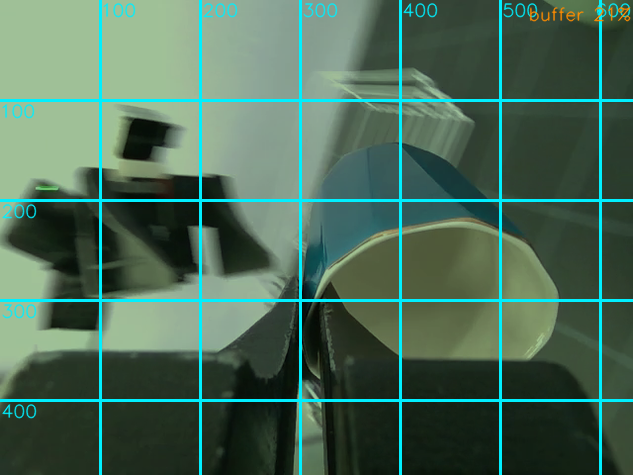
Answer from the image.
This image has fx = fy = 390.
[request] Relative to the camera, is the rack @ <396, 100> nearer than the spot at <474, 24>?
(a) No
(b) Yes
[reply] a
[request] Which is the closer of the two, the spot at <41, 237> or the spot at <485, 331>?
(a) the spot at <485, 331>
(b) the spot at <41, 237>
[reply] a
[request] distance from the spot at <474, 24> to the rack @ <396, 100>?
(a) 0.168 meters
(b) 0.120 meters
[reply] a
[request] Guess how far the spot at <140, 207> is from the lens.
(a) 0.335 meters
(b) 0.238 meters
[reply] a
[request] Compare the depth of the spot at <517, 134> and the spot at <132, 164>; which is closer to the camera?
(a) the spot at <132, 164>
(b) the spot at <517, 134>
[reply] a
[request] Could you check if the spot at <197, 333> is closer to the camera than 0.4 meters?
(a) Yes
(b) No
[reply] b
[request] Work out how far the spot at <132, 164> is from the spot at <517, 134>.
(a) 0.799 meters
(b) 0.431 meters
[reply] b
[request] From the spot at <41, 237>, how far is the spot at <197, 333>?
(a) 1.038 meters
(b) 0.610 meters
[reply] b
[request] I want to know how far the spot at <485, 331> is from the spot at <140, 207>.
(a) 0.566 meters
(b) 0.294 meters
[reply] b
